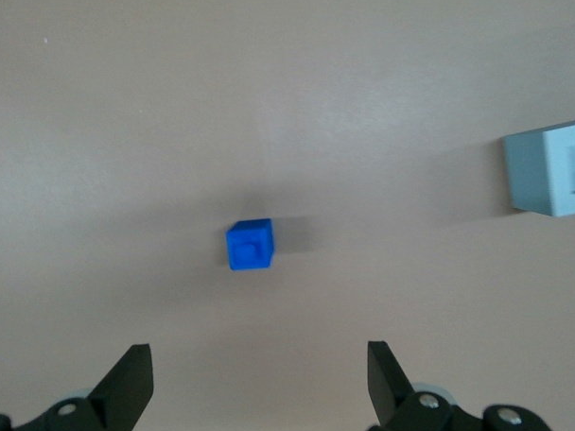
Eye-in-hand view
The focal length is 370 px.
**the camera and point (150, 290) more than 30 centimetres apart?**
Yes.

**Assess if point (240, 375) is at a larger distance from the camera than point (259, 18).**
Yes.

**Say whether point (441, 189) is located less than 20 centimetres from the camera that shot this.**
No.

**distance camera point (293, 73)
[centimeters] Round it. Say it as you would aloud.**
Forty-four centimetres.

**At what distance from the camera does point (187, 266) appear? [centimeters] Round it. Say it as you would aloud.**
Forty-nine centimetres.

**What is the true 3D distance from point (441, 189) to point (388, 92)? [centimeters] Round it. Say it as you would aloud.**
Fourteen centimetres.

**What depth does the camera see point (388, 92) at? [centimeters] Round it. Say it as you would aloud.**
Forty-four centimetres.

